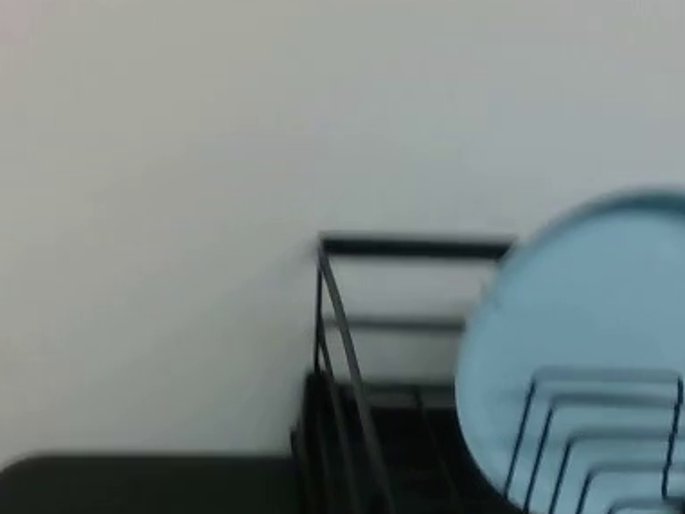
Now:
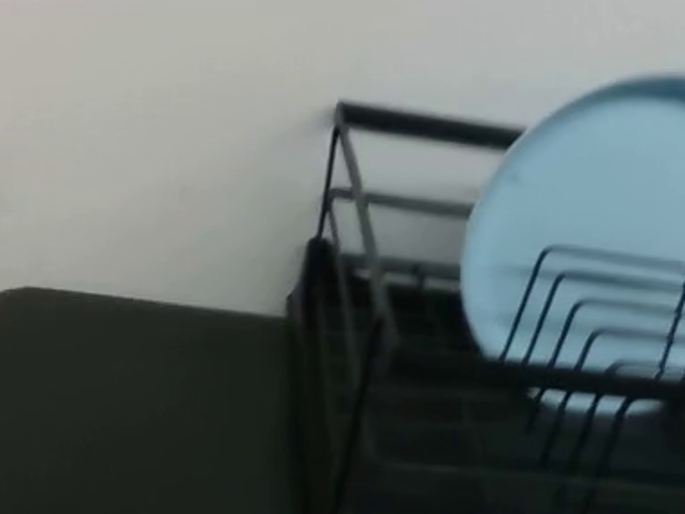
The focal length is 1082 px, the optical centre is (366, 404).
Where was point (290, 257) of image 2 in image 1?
[290, 390]
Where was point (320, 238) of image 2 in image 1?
[317, 370]
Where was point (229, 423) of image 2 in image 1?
out of view
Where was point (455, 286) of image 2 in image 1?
[453, 410]
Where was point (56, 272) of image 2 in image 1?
[62, 434]
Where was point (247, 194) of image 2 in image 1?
[240, 341]
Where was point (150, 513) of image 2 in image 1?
out of view
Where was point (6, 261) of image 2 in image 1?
[12, 429]
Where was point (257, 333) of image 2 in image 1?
[264, 474]
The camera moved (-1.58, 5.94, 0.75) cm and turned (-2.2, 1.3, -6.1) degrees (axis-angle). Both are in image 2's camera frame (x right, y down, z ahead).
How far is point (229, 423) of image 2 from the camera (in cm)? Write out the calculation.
Match in image 1: out of view, so can't triangulate
Estimated depth: about 62.7 cm
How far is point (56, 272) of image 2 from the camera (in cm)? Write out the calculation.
Match in image 1: (62, 434)
Lens distortion: small
Corrected for the turn = (62, 434) rotated by (2.2, -1.3, 6.1) degrees = (36, 359)
Parallax in y = 359 - 272 = 87 px
Pixels from centre = 359 - 404 = -45 px
Depth = (focal length * move down - pixels from centre * move ahead) / parallax = (1082 * 5.94 - (-45) * 0.75) / 87 = (6427.08 - (-33.75)) / 87 = 6460.83 / 87 = 74.3 cm
